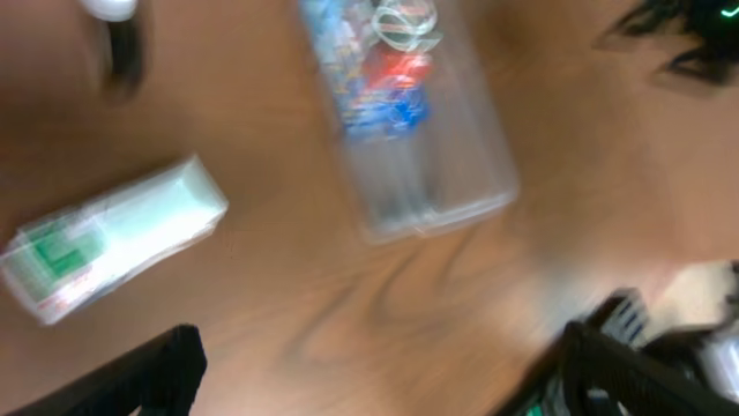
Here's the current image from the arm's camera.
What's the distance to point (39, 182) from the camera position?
Maybe 26.8 centimetres.
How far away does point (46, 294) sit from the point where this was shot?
The camera is 23.3 centimetres from point (46, 294).
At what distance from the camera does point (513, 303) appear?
I'd estimate 47.9 centimetres.
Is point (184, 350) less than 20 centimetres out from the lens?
Yes
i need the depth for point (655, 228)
Roughly 73.3 centimetres from the viewpoint.
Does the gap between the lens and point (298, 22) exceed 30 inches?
No
